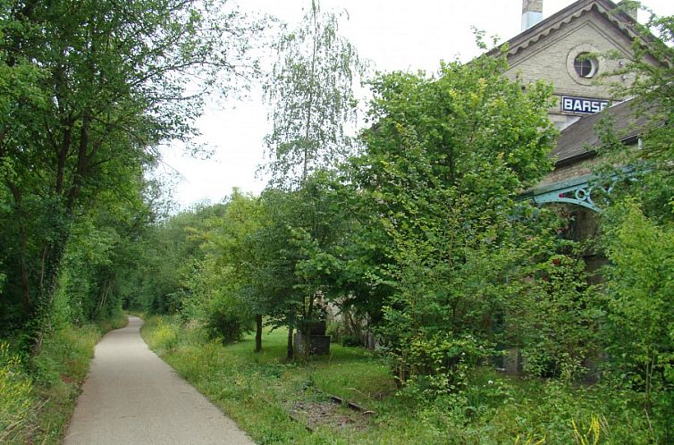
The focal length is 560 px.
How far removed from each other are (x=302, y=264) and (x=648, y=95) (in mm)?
7611

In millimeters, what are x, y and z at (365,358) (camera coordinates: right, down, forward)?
(899, 4353, 17969)

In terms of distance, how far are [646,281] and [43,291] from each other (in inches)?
498

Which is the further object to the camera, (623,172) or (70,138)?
(70,138)

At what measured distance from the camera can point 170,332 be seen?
2708cm

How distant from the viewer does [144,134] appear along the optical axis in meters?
12.5

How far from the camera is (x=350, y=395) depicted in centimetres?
1141

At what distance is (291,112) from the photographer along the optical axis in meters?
19.1

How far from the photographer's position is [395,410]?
919cm

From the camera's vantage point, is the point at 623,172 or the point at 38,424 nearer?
the point at 38,424

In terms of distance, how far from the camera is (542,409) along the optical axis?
6879 millimetres

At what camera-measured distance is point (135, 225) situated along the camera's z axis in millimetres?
38688

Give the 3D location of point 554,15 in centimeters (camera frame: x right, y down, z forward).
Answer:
(782, -743, 2022)

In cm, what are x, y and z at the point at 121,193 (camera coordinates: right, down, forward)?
(-644, -87, 1680)

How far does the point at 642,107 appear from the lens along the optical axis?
1097 centimetres

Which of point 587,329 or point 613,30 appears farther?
point 613,30

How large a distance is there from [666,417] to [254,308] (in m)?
12.4

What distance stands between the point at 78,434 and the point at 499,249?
707 cm

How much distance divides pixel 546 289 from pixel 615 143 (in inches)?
157

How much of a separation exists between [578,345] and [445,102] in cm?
564

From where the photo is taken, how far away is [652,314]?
552 centimetres

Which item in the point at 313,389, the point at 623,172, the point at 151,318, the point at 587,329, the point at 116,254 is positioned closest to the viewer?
the point at 587,329

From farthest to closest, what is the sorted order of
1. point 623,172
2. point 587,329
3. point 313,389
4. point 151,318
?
point 151,318 > point 313,389 > point 623,172 > point 587,329
